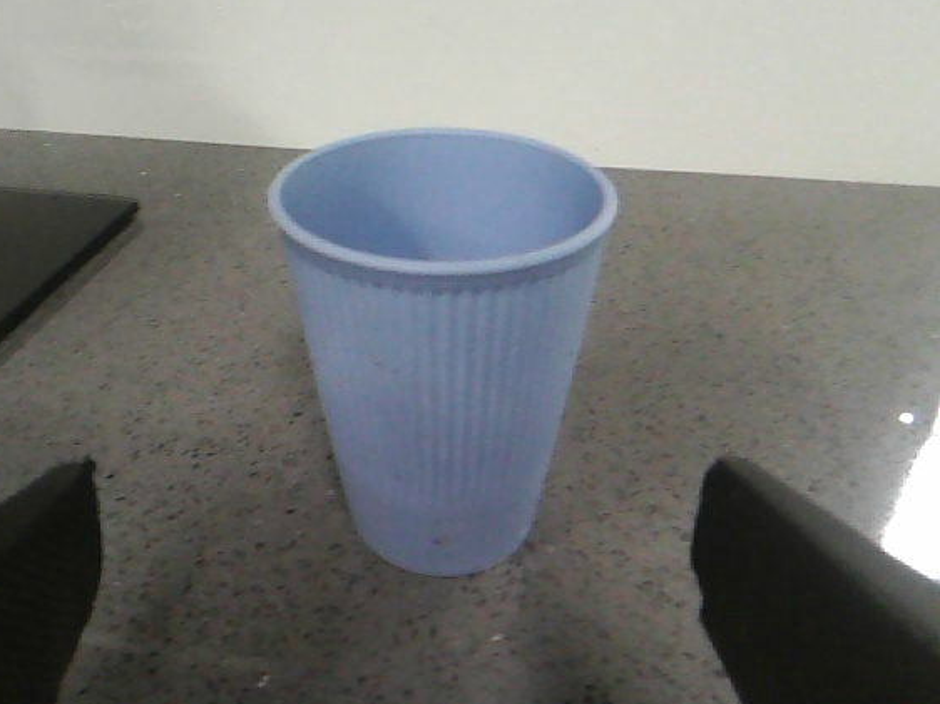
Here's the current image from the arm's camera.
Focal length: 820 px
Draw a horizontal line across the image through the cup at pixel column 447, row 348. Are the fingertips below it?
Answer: yes
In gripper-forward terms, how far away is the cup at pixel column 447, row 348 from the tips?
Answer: 0.057m
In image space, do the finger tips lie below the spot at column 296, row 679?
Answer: no
